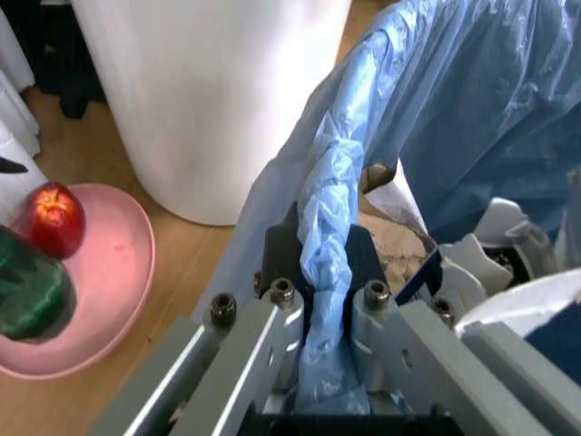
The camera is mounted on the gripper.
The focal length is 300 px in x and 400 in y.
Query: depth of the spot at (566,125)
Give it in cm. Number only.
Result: 17.5
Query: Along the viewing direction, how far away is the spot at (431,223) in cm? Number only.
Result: 24.4
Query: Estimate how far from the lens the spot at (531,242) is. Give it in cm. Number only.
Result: 20.3
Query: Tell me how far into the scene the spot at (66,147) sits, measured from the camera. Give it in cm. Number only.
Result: 50.5
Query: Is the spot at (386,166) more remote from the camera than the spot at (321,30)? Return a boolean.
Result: false
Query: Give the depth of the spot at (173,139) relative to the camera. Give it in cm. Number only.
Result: 37.2
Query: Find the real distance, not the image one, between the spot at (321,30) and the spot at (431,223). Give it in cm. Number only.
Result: 19.6
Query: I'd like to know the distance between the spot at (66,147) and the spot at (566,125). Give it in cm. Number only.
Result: 64.3
